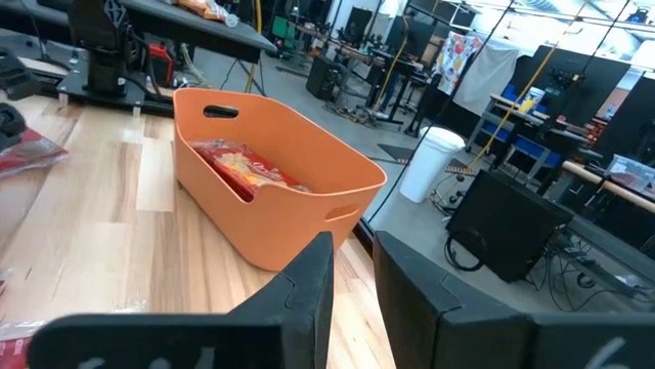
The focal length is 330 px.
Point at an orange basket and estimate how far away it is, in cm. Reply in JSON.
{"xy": [269, 226], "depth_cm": 34.3}
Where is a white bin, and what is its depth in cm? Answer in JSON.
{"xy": [442, 144], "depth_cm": 258.8}
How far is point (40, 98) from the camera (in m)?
0.531
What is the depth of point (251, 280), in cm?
35.7
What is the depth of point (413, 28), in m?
4.091
